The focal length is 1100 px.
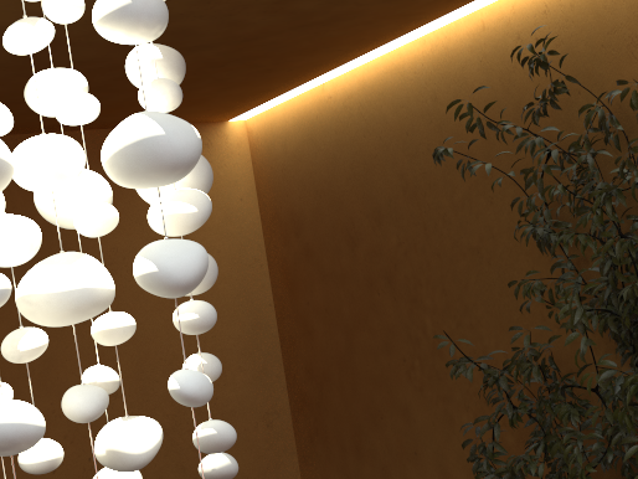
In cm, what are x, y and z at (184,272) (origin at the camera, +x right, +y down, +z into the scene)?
(-20, 5, 167)

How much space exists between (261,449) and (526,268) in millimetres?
2829

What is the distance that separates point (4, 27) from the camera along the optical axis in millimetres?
4317

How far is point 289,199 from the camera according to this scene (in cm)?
702

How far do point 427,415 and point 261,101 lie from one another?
221cm

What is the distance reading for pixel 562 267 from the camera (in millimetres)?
4619

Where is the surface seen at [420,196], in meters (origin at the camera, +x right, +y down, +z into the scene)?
(0.53, -0.22, 5.76)

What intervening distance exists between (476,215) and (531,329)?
0.64m

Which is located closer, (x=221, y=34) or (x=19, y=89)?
(x=221, y=34)

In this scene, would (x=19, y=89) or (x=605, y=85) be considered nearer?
(x=605, y=85)

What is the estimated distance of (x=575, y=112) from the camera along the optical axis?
4.69 meters

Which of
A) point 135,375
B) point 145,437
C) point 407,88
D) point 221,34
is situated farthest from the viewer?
point 135,375

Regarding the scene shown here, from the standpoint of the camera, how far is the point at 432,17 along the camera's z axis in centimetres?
522

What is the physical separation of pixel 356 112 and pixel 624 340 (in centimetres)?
244

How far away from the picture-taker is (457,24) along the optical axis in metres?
5.33

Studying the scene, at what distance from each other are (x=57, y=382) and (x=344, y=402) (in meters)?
1.73

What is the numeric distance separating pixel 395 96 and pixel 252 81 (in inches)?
32.3

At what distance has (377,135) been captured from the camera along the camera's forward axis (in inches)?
238

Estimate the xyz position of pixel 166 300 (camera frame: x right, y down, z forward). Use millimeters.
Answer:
(-965, 392, 7032)

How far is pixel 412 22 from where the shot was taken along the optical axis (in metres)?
5.26

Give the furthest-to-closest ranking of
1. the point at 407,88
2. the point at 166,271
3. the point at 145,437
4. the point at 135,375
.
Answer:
1. the point at 135,375
2. the point at 407,88
3. the point at 145,437
4. the point at 166,271

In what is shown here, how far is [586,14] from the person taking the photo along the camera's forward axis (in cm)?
457

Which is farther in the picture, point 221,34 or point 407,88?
point 407,88
